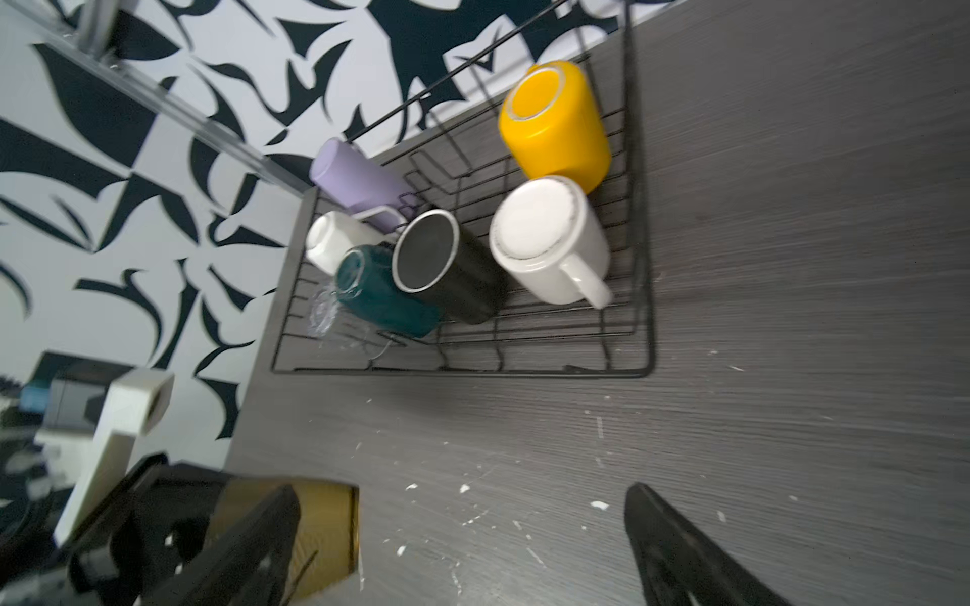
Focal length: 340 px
To line the yellow mug at pixel (550, 124) up vertically with the teal mug at pixel (369, 293) in the picture, must the yellow mug at pixel (550, 124) slide to the right?
Answer: No.
Turn this photo 90° to the right: does the teal mug at pixel (369, 293) end up above or below the yellow mug at pixel (550, 124)?
Answer: Above.
If you rotated this photo by 180 degrees, would the yellow mug at pixel (550, 124) be the lower of the two, compared with the plain white mug at pixel (547, 238)?
Answer: Yes.
Reading the image from its top edge downward, does the yellow mug at pixel (550, 124) come after the plain white mug at pixel (547, 238)?
Answer: No.
